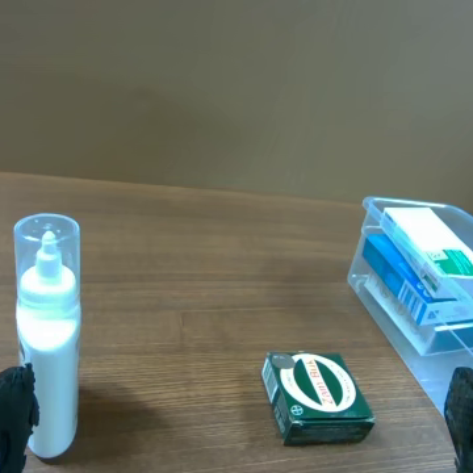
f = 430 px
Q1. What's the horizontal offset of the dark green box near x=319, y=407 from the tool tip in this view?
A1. right by 5.1 cm

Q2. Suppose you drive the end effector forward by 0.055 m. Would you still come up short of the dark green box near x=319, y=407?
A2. yes

